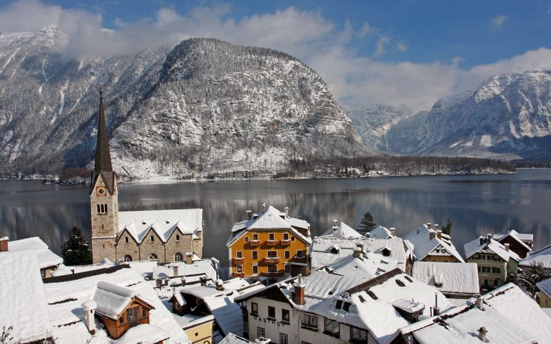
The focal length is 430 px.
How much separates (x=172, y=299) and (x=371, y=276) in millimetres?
12516

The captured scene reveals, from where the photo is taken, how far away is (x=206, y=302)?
26.9 m

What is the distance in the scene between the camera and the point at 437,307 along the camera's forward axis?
22.2m

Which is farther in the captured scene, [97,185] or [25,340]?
[97,185]

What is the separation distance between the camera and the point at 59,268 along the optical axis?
3419 cm

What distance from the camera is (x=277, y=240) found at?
45.5m

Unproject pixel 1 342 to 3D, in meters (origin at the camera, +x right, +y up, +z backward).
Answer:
(-7.54, -4.70, -11.93)

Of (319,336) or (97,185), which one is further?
(97,185)

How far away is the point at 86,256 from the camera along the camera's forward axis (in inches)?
2178

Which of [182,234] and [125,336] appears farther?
[182,234]

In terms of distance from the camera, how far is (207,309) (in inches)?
1053

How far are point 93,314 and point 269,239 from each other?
98.5 ft

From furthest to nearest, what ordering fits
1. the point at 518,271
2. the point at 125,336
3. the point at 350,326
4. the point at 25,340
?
the point at 518,271, the point at 350,326, the point at 125,336, the point at 25,340

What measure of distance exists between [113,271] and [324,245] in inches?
1002

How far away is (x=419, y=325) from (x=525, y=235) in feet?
180

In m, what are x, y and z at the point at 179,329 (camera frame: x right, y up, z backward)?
(-4.18, -6.88, -18.89)

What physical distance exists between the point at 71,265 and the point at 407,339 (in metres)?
47.3

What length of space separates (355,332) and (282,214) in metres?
30.8

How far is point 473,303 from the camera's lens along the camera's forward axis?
19594 millimetres

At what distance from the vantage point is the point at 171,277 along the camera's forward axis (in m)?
35.8

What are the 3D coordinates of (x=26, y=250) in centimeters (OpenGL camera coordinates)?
(-865, -272, -1509)

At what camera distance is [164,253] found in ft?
174

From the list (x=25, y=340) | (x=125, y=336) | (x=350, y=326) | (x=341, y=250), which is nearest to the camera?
(x=25, y=340)
